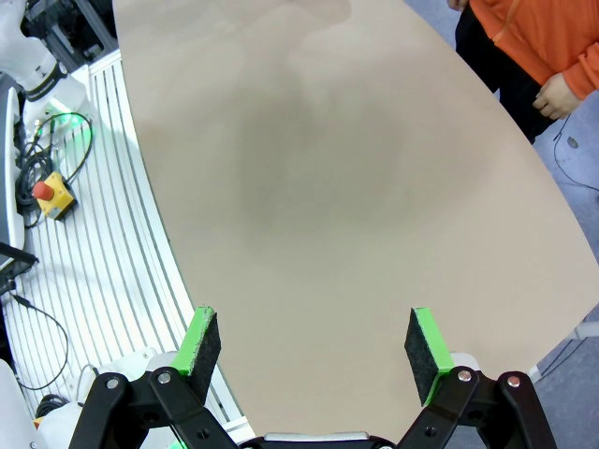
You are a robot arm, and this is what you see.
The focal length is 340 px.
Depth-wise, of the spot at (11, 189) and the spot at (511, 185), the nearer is the spot at (511, 185).
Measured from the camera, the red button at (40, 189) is 56.1 cm away.
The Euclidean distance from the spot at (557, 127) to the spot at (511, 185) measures 155.4 cm.
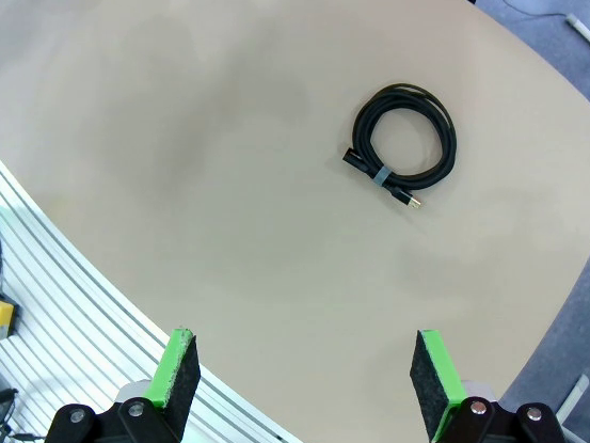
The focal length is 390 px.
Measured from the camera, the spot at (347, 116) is 44.1 cm away.
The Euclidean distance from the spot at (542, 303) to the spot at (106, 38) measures 69.1 cm.
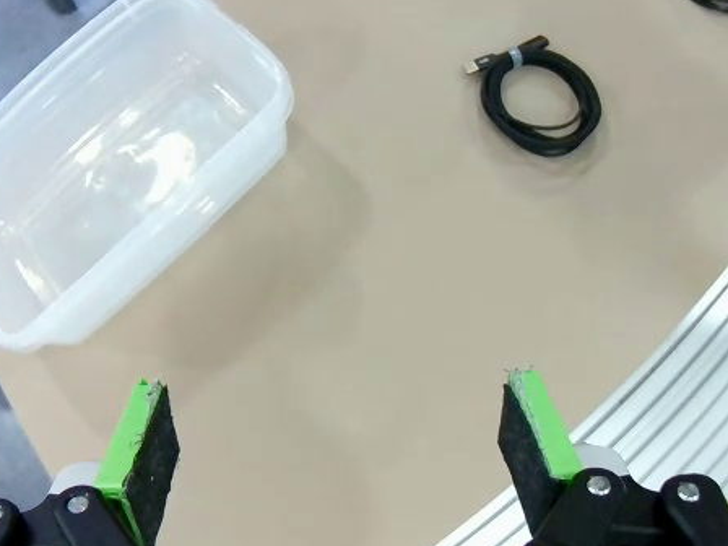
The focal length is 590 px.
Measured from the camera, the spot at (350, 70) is 57.8 cm away.
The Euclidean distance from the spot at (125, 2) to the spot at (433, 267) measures 37.7 cm.
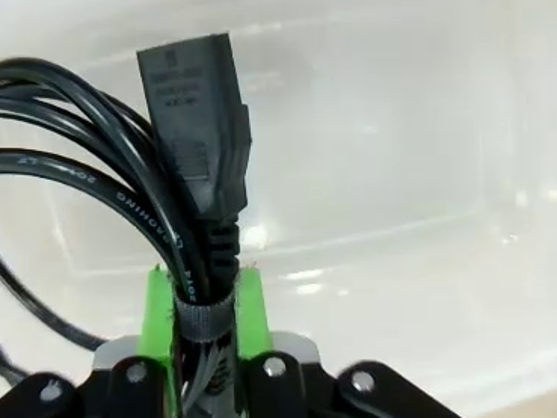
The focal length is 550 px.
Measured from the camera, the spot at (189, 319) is 13.4 cm away.
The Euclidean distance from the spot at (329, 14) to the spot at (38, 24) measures 14.7 cm.
